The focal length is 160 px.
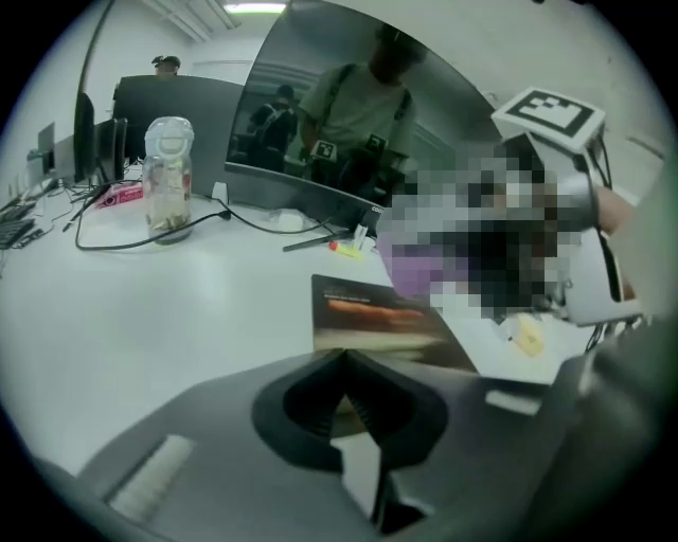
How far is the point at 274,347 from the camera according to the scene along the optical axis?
0.135m

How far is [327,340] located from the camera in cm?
15.9

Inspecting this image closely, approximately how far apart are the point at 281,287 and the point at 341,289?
0.087 metres

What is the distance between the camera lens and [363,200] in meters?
0.294

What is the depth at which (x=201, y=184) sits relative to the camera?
30.4cm

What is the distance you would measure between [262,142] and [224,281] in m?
0.229

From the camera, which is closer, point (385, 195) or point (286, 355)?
point (286, 355)

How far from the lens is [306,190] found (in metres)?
0.271

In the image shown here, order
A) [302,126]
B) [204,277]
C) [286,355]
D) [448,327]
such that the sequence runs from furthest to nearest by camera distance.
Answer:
[448,327] → [302,126] → [204,277] → [286,355]

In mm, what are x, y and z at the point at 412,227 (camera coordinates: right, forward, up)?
(52, 111, 32)

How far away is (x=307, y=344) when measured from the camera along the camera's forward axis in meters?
0.150

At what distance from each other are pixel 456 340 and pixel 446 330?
0.076 ft

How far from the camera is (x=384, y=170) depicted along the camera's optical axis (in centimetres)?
26.4

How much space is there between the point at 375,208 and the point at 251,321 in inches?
11.30

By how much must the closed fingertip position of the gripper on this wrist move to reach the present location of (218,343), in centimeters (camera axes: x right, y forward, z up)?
(-11.9, 0.6, -1.3)

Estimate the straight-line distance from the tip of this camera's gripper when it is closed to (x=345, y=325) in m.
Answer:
0.075

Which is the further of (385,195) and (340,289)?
(385,195)

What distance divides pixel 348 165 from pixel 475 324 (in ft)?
1.394

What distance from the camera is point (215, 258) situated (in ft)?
0.642

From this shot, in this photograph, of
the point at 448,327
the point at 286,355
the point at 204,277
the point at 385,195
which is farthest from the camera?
the point at 385,195

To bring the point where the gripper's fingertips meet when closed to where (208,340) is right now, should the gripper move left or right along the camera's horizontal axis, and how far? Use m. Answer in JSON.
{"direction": "left", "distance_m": 0.129}

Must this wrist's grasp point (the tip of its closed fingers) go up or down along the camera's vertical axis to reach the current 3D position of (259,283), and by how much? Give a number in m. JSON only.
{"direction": "up", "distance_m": 0.037}

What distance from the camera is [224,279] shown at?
6.83 inches

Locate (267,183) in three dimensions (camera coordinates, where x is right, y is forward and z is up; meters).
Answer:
(-0.185, 0.348, 0.216)

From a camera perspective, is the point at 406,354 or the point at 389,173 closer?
the point at 406,354

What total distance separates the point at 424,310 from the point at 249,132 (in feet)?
1.404

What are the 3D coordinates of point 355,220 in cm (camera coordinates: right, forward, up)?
(3.8, 44.0, 14.2)
